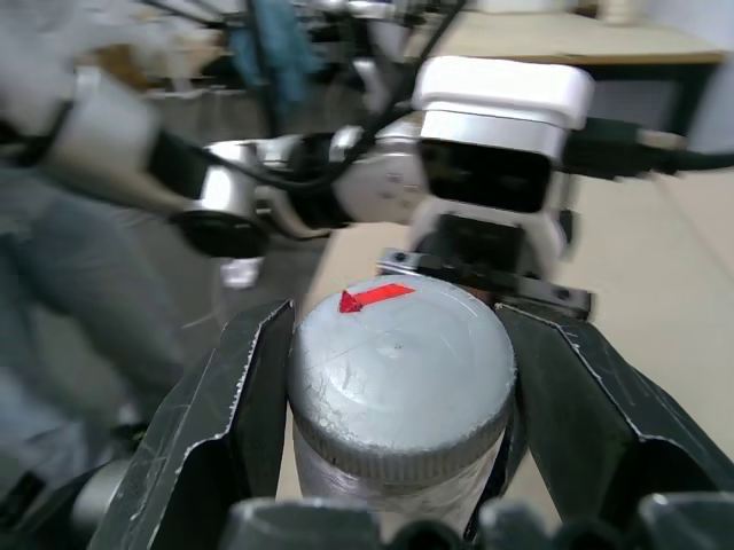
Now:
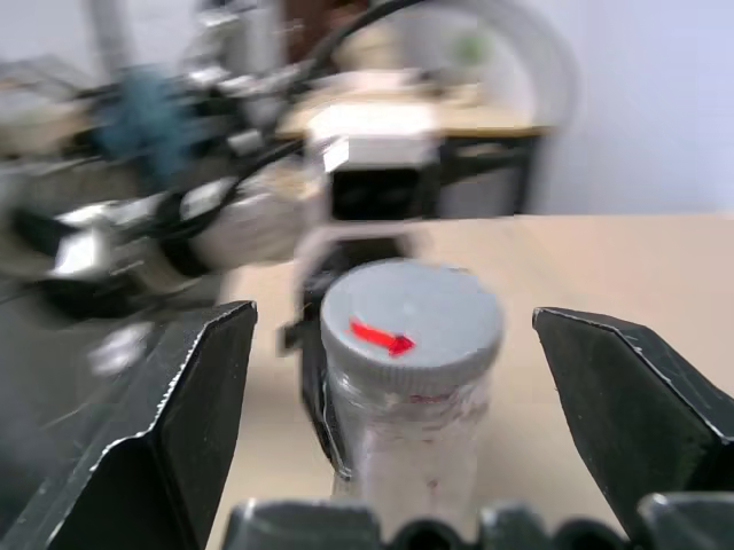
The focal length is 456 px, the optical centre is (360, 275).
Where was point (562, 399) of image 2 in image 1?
on the gripper
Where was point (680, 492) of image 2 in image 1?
on the gripper
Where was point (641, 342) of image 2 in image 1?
on the gripper
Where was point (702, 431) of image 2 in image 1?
on the gripper
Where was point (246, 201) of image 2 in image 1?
[384, 150]
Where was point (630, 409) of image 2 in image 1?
on the gripper
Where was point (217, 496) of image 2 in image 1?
on the gripper
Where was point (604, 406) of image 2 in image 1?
on the gripper
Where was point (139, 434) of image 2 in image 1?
on the gripper
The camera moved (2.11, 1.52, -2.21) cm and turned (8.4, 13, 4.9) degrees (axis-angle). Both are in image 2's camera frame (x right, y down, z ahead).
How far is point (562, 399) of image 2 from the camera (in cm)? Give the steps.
Same point in image 1: it moves with the camera, so can't triangulate
Depth by eye ≈ 9.3 cm
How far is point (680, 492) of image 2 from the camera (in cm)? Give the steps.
Same point in image 1: it moves with the camera, so can't triangulate
Depth by eye ≈ 6.2 cm
